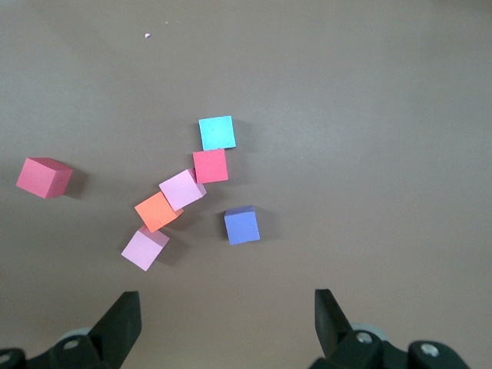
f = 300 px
the pink block at (181, 190) offset from the jaw tips along pointing direction: 40.7 centimetres.
L/R offset from the fingertips to the pink block at (181, 190): 11.1 centimetres to the left.
fingers-to-pink block at (181, 190) vertical offset, tool frame: 0.4 centimetres up.
